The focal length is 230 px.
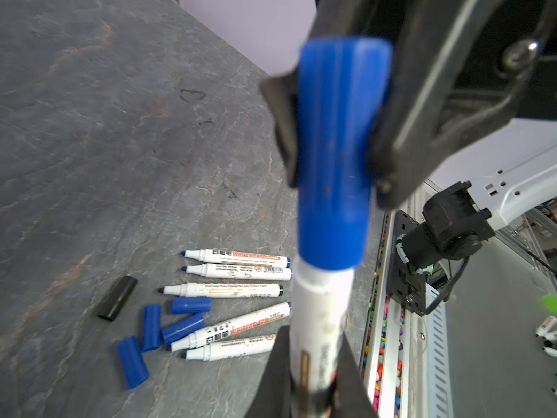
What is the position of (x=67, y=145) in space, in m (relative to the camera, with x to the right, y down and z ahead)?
(-0.233, -0.067, 0.292)

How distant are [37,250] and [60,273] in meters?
0.027

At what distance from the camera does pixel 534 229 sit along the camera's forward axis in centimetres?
83.2

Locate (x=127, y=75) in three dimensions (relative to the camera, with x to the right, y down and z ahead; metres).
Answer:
(-0.229, -0.192, 0.389)

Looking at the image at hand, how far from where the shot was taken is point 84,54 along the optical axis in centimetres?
37.7

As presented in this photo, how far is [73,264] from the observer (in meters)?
0.232

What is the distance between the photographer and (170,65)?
0.443 m

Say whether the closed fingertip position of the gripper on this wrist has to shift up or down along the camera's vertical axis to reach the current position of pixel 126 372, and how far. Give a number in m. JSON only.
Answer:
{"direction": "down", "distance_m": 0.069}

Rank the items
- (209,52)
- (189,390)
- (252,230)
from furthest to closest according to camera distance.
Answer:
(209,52), (252,230), (189,390)

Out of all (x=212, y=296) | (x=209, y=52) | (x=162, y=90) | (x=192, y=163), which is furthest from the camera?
(x=209, y=52)

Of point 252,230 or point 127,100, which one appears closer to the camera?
point 252,230

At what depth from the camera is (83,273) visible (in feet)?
0.759

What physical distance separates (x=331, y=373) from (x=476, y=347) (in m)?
0.458

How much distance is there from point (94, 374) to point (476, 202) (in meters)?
0.432

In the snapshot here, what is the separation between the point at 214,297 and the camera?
259 mm

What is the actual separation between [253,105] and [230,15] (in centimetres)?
26.0

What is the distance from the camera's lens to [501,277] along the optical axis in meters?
0.488

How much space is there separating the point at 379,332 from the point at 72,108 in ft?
1.562

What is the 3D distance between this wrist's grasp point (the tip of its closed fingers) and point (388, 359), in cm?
27.3

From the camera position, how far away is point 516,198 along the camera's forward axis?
10.15 inches

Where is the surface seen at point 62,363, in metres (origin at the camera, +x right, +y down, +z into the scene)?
(-0.159, 0.107, 0.197)

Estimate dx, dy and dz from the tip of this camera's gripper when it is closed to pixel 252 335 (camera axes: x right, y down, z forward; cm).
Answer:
(-3.5, 7.4, 15.9)

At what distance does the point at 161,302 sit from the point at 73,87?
0.294 metres

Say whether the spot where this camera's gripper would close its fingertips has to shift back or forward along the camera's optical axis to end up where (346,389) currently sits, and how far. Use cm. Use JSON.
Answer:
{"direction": "back", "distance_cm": 3.6}

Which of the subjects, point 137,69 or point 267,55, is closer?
point 137,69

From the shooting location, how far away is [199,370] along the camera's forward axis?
221 mm
